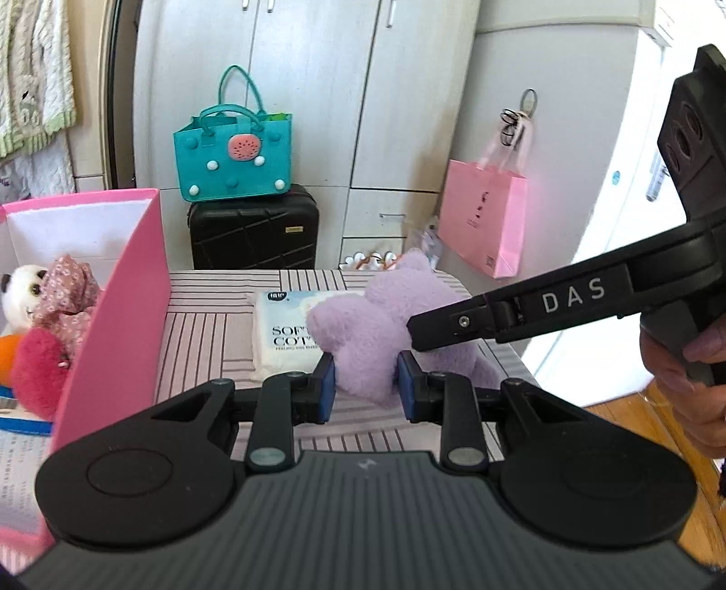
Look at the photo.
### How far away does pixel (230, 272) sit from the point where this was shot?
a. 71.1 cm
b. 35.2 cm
b.

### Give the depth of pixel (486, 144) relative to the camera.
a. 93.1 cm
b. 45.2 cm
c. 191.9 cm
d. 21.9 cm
a.

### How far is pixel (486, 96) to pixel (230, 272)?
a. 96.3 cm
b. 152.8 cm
a.

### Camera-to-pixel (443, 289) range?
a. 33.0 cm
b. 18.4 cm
b.

